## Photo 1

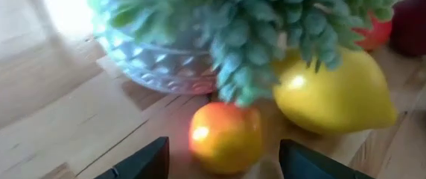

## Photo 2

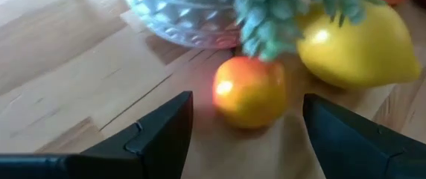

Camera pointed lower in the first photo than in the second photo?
no
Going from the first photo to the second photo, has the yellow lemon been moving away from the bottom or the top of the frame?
the bottom
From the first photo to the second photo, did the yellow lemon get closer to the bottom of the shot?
no
